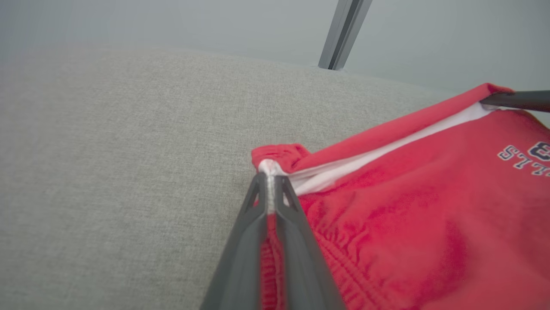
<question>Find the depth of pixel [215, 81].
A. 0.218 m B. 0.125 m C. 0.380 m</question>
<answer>A</answer>
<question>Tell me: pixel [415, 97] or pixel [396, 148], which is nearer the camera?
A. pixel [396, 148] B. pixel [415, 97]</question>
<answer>A</answer>
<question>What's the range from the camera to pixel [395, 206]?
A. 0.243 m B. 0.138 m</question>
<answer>B</answer>
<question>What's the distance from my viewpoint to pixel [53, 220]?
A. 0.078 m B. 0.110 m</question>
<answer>B</answer>
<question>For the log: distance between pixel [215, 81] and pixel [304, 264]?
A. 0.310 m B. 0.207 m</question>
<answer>B</answer>
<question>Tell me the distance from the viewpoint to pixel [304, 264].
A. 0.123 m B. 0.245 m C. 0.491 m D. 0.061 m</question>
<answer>D</answer>
